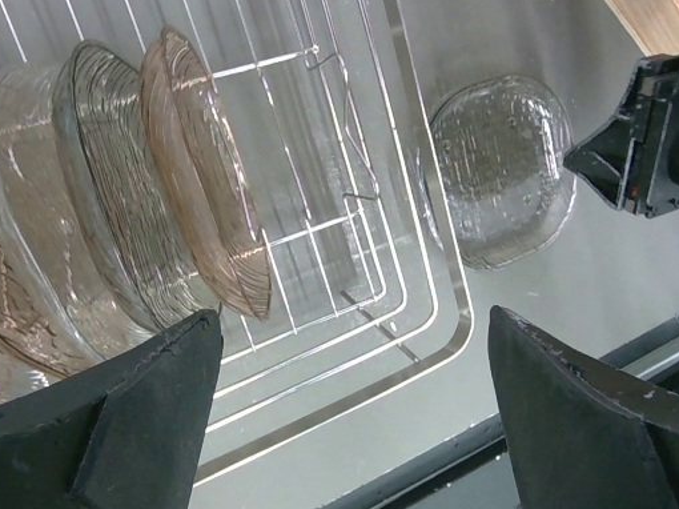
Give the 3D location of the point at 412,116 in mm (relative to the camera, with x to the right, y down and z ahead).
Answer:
(54, -103, 387)

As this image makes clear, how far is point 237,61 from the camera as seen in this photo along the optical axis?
33.8cm

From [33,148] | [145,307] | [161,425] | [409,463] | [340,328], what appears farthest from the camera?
[409,463]

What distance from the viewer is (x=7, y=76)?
201 millimetres

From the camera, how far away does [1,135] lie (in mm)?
190

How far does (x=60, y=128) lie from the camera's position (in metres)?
0.20

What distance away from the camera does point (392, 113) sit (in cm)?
38.1

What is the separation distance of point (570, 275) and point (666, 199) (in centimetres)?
15.3

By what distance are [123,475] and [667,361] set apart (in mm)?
571

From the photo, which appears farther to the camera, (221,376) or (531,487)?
(221,376)

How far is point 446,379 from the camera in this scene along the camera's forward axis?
435 millimetres

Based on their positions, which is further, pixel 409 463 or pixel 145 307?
pixel 409 463

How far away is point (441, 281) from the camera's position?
0.42 metres

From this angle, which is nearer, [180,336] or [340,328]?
[180,336]

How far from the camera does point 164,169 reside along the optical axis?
20.5cm

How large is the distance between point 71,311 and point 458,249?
293 mm

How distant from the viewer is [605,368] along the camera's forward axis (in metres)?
0.10

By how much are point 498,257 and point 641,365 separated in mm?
216

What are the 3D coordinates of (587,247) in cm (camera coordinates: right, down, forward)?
(22.6, -0.7, 46.7)

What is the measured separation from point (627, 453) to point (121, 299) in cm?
18.6

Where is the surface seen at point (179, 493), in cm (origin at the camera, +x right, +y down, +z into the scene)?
(-3.6, 5.3, 11.5)

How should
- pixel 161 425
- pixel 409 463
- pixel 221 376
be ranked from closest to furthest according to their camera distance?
pixel 161 425 → pixel 221 376 → pixel 409 463

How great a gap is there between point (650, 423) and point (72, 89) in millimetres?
211
